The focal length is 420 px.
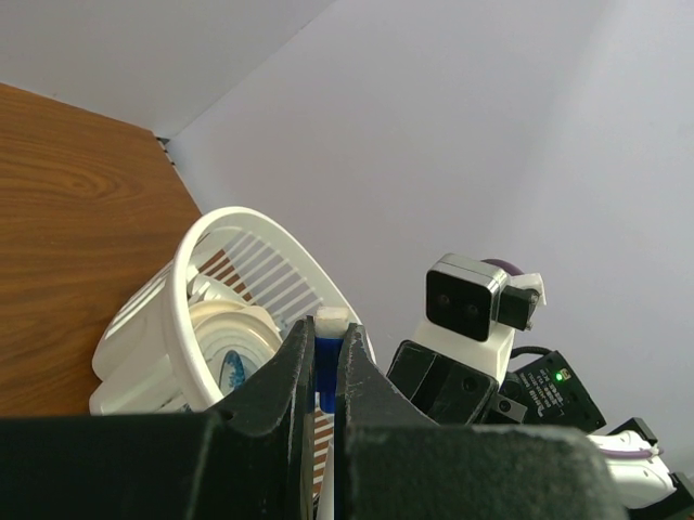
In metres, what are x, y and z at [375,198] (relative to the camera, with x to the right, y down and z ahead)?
(0.040, -0.120, 0.787)

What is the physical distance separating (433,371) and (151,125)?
0.778 m

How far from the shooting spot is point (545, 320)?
726mm

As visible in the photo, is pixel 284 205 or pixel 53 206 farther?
pixel 284 205

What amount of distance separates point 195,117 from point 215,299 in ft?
1.538

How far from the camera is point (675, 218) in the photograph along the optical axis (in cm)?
66.2

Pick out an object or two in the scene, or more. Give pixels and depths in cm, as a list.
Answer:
- cap (321, 379): 13.6 cm

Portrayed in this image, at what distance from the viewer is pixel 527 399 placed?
279 millimetres

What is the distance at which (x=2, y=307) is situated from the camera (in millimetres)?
384

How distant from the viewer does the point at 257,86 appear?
32.56 inches

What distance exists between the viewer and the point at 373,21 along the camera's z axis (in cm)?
76.5

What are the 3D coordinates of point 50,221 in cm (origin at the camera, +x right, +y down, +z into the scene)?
(-35.2, -4.9, 48.4)

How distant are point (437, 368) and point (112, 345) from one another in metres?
0.328

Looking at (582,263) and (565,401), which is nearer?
(565,401)

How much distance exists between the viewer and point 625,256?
2.246 feet

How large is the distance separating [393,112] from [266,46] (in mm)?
269

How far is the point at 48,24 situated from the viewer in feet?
1.680

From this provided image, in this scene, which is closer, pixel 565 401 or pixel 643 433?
pixel 565 401
